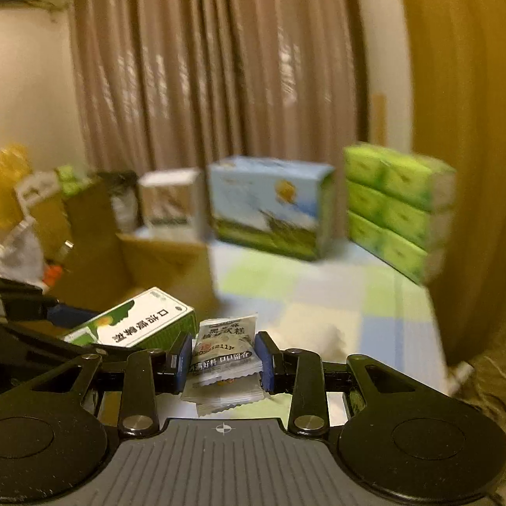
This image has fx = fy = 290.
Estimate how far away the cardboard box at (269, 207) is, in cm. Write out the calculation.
Real span ≈ 22.0 cm
Opposite edges: (265, 250), (274, 159)
Apparent span = √((274 - 265)² + (250 - 159)²) = 91 px
Depth = focal length · real span / apparent span = 290 · 22.0 / 91 = 70.1 cm
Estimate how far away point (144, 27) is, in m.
1.238
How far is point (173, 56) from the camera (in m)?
1.334
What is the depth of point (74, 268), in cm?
47.4
